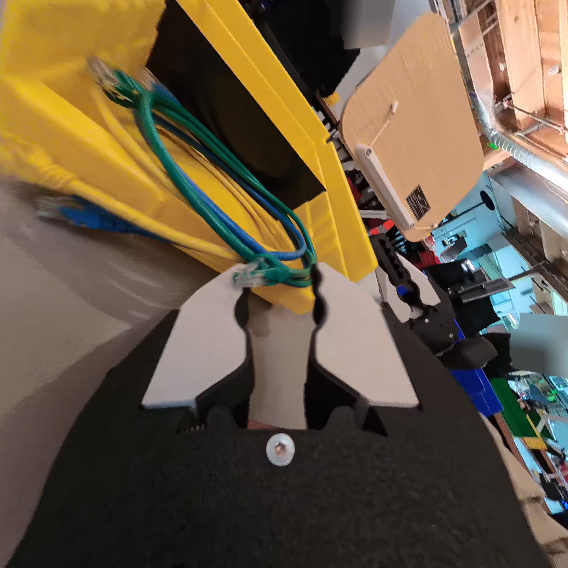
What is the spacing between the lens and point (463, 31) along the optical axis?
3.804 metres

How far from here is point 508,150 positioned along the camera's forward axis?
4.449 meters

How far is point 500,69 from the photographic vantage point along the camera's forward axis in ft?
14.190

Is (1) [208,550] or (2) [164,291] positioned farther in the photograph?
(2) [164,291]

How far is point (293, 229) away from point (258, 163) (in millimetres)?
107

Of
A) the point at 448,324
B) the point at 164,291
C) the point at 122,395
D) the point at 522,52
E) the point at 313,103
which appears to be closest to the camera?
the point at 122,395

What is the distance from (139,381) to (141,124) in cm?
12.6

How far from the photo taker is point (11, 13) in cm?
7.9

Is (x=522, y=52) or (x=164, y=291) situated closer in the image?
(x=164, y=291)

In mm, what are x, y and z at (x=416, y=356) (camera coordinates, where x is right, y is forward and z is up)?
(41, 74, -22)

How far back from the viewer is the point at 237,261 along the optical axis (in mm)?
126

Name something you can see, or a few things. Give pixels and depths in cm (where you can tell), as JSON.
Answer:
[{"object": "yellow bin", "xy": [335, 190], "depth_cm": 27.3}, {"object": "blue cord", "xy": [233, 227]}, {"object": "green ethernet cord", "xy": [184, 184]}, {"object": "blue plug", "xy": [61, 212], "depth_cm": 11.8}, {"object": "yellow cord", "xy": [153, 221]}]

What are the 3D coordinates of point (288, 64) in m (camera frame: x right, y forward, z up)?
(0.026, 1.436, 1.322)

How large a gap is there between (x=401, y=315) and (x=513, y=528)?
351 mm

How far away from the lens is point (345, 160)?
666 mm

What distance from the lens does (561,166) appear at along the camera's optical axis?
361.7cm

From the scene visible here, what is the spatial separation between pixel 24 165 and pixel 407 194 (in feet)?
1.807

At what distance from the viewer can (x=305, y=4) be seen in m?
1.241
